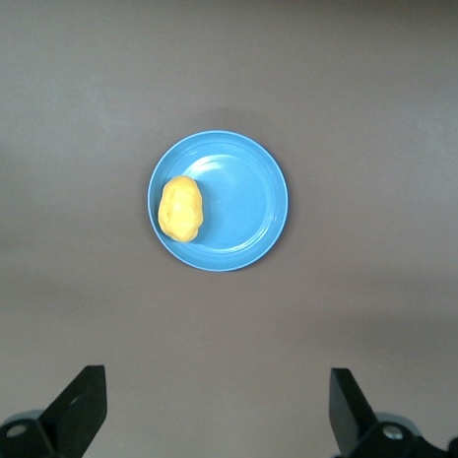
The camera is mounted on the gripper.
### how much to nudge the hand left or right for the potato
Answer in metres.
left: 0.074

### Using the camera on my hand, how far up or down is the potato from where I point? Answer in metres.
up: 0.059

### How far forward until the jaws are level with the potato? Answer in metres.
0.354

